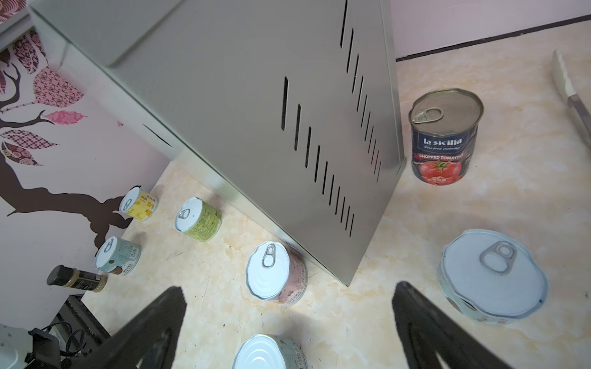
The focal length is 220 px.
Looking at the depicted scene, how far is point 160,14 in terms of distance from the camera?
2.85 inches

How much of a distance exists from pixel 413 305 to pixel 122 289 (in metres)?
0.661

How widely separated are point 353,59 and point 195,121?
0.456 feet

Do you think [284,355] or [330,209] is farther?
[284,355]

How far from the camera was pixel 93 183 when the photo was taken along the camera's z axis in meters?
0.626

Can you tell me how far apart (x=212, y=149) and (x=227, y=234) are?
39.1 centimetres

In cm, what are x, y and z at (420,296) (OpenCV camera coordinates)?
(4.6, 3.8, 8.4)

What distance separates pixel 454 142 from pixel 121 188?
86.7cm

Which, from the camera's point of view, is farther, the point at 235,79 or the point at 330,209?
the point at 330,209

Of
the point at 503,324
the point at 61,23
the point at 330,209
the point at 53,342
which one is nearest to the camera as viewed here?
the point at 61,23

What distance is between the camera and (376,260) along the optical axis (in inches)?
12.52

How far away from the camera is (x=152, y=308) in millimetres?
78

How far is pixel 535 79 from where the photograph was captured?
344 millimetres

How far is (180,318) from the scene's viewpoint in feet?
0.310

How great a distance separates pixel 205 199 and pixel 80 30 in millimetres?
527

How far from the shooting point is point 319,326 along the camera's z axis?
0.309 metres

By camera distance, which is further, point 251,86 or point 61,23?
point 251,86

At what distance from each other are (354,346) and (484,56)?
514 millimetres

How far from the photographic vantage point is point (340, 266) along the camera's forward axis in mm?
272

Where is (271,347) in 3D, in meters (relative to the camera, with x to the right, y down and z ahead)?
(-0.028, 0.178, 0.265)

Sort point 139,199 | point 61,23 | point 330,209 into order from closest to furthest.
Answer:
point 61,23
point 330,209
point 139,199

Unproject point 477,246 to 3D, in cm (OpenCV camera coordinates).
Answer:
(18.2, 5.8, 22.8)

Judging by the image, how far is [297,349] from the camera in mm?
297
